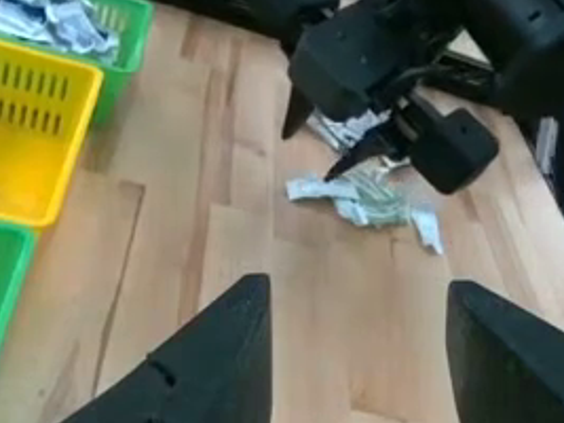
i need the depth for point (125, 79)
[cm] About 45.2 centimeters.
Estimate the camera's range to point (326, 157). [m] About 0.550 meters.
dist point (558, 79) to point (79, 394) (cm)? About 27.8 centimeters.
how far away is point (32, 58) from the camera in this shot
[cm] About 41.9 centimeters.
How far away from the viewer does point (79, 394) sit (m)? About 0.325 meters.
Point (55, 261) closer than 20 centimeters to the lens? No.
